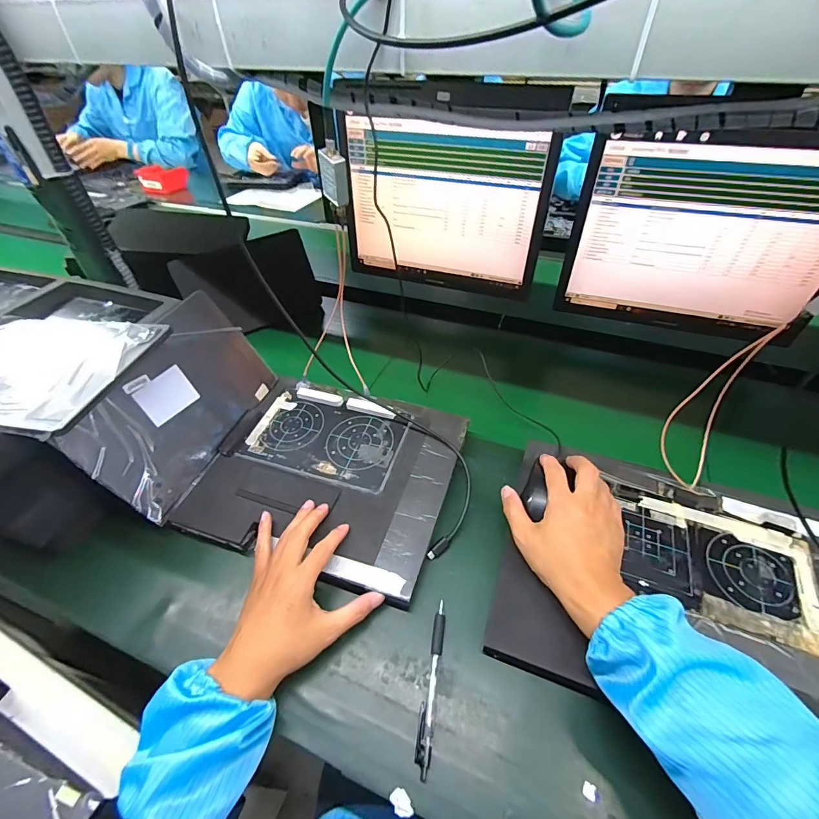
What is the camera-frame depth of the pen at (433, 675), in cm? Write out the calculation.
Edges: (440, 601), (421, 782)
Real span across the line of sight ≈ 17.3 cm
Apparent span = sqrt((440 - 421)^2 + (782 - 601)^2) = 182 px
Focal length ≈ 400 px
Distance = focal length * real span / apparent span = 400 * 17.3 / 182 = 38.0 cm
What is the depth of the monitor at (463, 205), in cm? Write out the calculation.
Edges: (340, 140), (562, 140)
Real span across the line of sight ≈ 39.8 cm
Apparent span = 562 - 340 = 222 px
Distance = focal length * real span / apparent span = 400 * 39.8 / 222 = 71.7 cm
